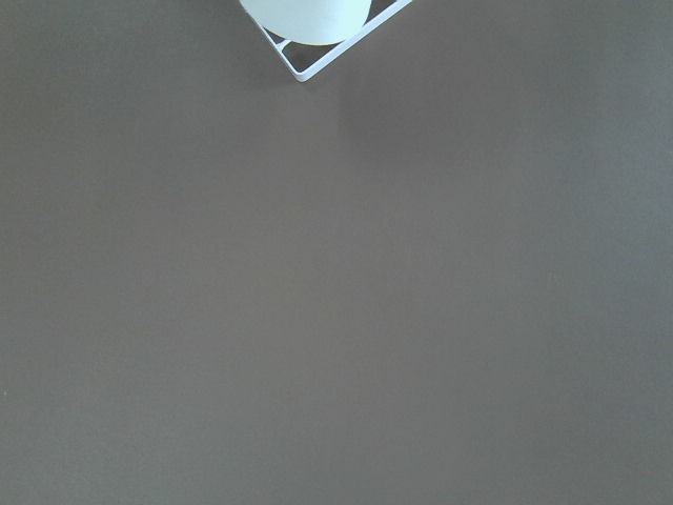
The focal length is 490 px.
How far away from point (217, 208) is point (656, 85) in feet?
1.023

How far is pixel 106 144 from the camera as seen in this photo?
0.343 metres

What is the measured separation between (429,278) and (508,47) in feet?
0.543

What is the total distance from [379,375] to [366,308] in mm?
47

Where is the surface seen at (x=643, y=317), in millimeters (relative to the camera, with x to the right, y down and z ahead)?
(208, 42, 332)

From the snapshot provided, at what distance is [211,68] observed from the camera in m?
0.339

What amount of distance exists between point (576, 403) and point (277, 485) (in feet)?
0.704

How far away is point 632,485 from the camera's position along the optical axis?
0.334 meters

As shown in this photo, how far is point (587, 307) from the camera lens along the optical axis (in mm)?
333

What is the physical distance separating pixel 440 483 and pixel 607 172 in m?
0.242

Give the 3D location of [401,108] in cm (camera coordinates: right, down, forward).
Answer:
(4.4, -10.0, 33.5)

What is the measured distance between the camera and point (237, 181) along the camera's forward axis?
33.9 cm

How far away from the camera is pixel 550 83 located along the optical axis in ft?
1.089

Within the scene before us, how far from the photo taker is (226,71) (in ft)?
1.110

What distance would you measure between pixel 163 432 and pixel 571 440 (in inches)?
11.14

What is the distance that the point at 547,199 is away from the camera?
0.333 metres

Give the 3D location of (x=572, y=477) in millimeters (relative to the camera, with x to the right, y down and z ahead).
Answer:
(162, 152, 335)

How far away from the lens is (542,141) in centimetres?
33.3
